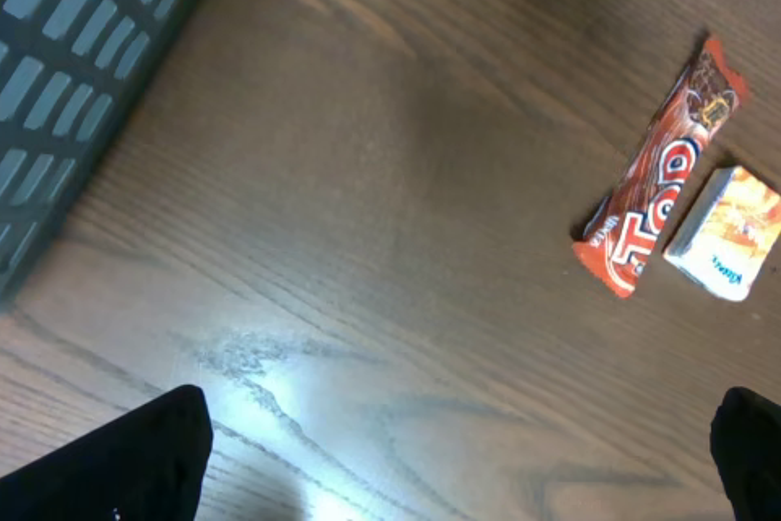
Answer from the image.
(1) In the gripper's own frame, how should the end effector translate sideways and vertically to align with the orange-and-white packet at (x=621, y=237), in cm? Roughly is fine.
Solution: The gripper should go 10 cm right and 8 cm down.
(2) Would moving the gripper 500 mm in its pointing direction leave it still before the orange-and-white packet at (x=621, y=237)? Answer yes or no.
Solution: no
